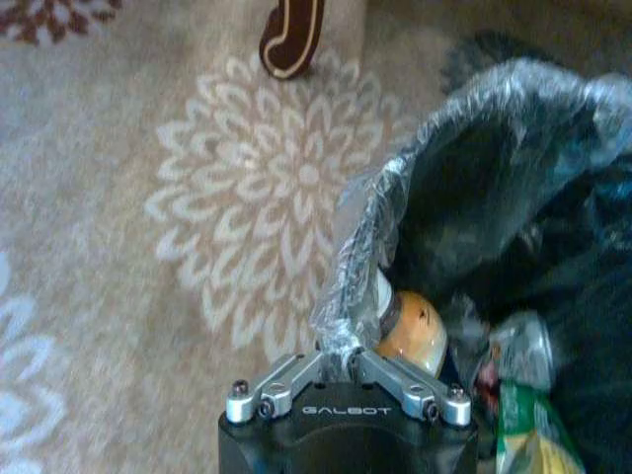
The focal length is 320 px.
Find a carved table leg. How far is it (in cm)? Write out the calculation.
Location: (288, 43)
Endpoints: (265, 29), (316, 43)
Span in the image = sqrt((316 - 265)^2 + (43 - 29)^2) = 53 px
Real span: about 9.5 cm
Depth = focal length * real span / span in the image = 320 * 9.5 / 53 = 57.4 cm
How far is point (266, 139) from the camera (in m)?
0.53
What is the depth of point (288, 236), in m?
0.48
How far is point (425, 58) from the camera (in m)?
0.68
